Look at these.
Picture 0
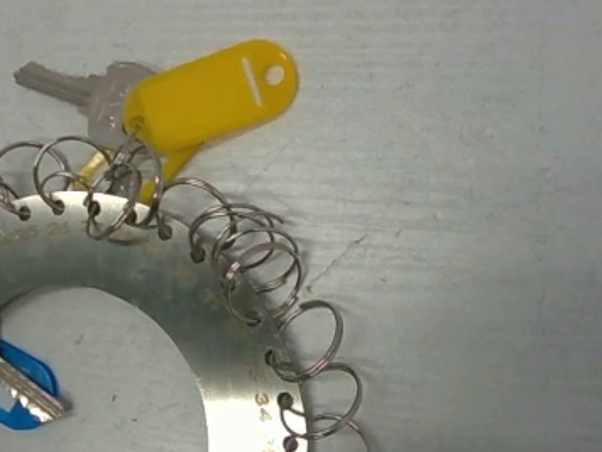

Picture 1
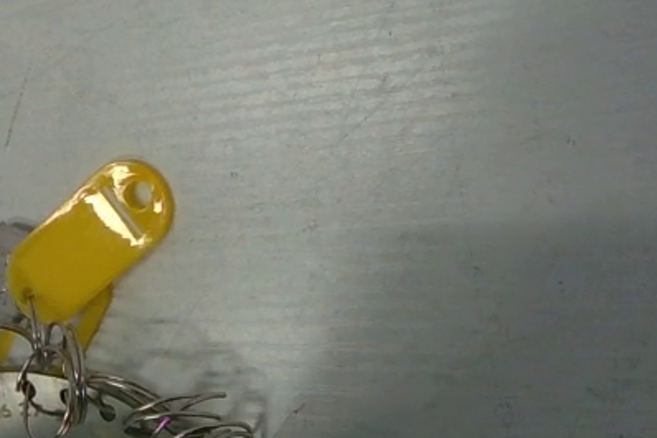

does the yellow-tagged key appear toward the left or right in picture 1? left
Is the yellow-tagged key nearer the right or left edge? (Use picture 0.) left
